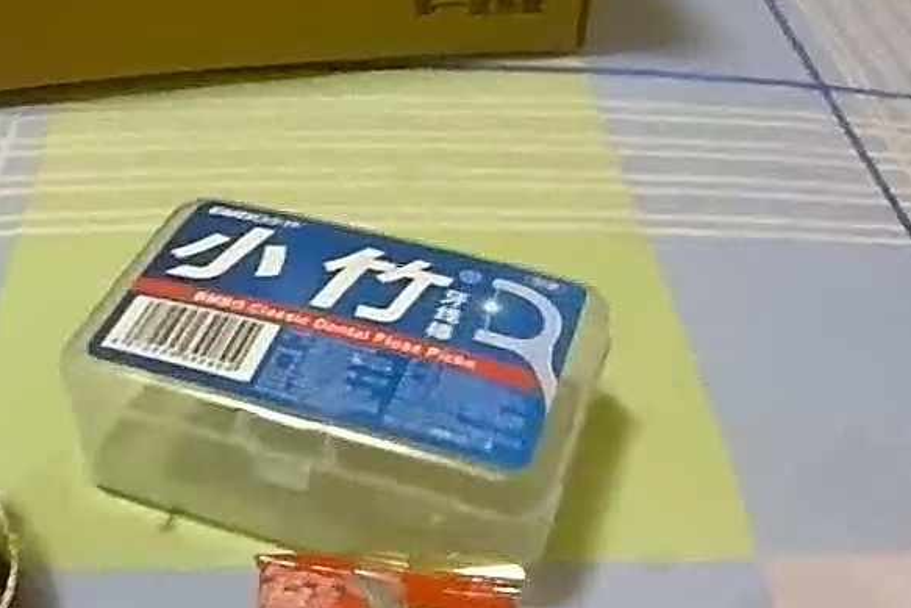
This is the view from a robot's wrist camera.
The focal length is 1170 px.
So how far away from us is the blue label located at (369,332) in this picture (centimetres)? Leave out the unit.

19.3

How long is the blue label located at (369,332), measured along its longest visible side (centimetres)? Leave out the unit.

7.5

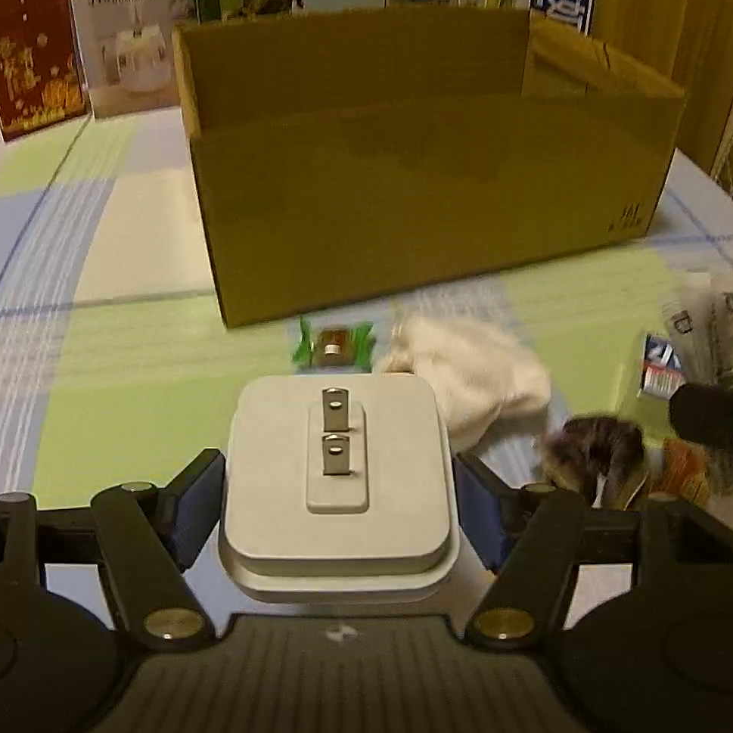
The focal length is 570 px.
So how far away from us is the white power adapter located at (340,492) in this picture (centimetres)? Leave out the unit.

12.8

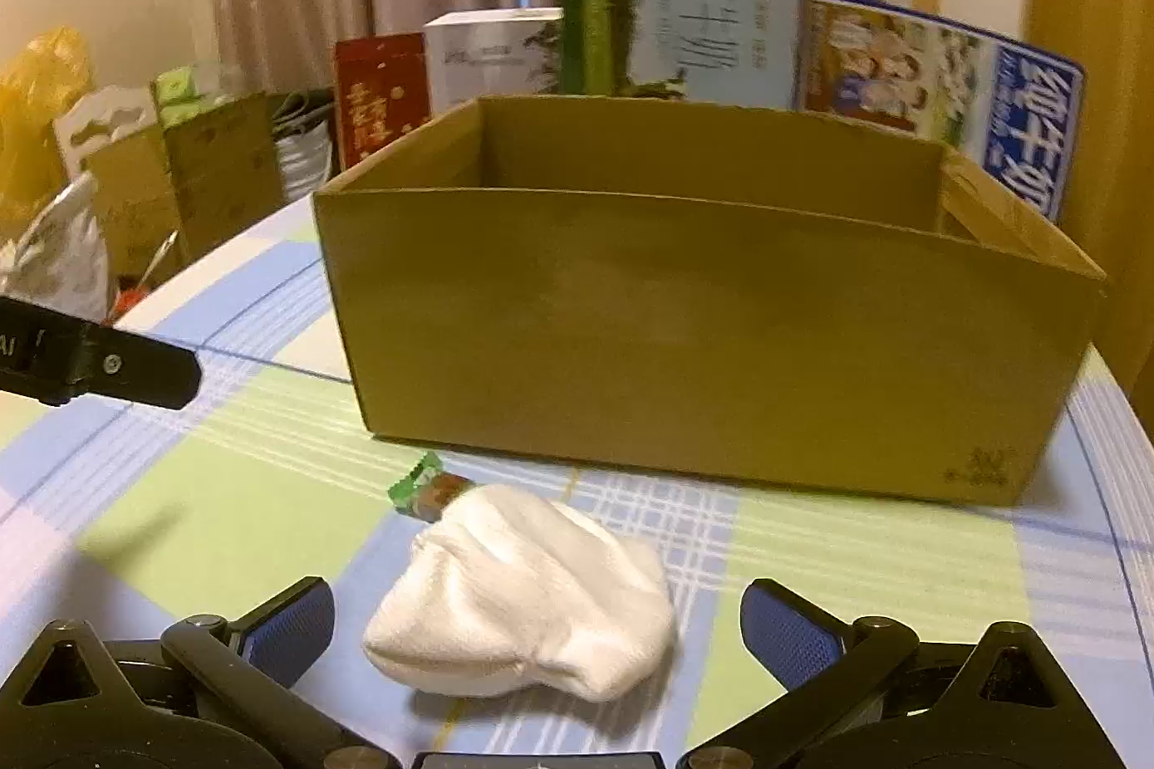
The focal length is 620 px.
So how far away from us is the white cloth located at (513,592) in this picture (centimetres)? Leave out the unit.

18.1

